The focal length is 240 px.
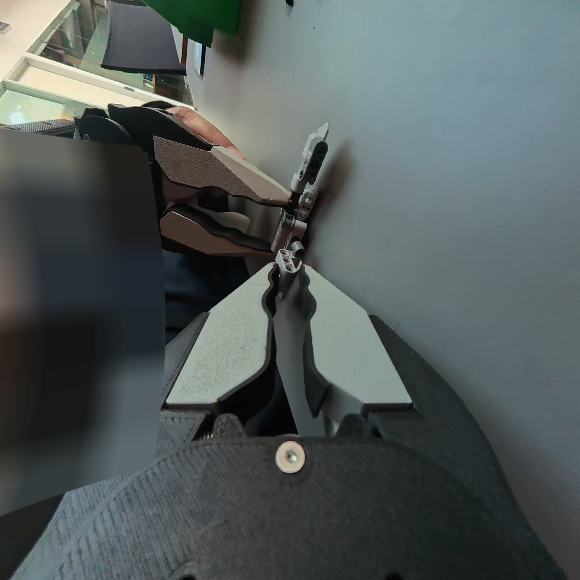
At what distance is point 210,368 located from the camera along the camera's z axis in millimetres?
73

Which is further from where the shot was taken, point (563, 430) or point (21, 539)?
point (21, 539)

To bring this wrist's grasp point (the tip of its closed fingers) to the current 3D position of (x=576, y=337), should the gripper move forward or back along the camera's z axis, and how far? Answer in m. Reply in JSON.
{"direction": "back", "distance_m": 0.090}

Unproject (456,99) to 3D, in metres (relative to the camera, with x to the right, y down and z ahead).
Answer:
(0.058, -0.067, 0.085)

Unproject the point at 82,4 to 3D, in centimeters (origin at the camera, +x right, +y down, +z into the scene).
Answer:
(-369.8, -509.1, 433.3)

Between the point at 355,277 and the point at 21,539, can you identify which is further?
the point at 21,539

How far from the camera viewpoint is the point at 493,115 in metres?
0.076

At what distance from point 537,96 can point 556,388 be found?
0.081 m

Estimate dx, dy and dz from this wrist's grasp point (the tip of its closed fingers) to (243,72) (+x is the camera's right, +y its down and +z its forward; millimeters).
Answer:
(-49, -221, 111)

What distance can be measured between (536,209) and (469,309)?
3.4cm

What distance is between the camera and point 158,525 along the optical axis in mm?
41

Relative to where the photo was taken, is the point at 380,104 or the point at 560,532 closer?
the point at 560,532

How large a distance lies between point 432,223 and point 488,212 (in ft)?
0.059

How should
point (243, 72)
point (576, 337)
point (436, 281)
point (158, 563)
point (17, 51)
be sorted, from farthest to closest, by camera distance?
point (17, 51)
point (243, 72)
point (436, 281)
point (576, 337)
point (158, 563)

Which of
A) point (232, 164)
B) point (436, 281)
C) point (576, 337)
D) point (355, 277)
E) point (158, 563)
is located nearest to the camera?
point (158, 563)

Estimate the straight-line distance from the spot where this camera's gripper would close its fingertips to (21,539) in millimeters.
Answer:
271

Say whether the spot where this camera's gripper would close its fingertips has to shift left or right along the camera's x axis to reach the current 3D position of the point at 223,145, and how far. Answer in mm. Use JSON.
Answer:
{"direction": "left", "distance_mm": 49}

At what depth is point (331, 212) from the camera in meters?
0.144

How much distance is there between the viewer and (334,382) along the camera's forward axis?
6.9cm

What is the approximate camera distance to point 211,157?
15.1 centimetres

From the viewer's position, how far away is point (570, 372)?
6.4 cm

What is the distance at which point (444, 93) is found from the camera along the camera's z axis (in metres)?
0.089

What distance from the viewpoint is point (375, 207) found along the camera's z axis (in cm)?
11.7

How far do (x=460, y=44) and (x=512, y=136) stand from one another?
4.1cm

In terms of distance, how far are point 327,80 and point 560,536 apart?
8.37 inches

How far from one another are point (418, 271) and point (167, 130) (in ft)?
0.542

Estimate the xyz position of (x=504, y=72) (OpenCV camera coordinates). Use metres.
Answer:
(0.065, -0.066, 0.074)
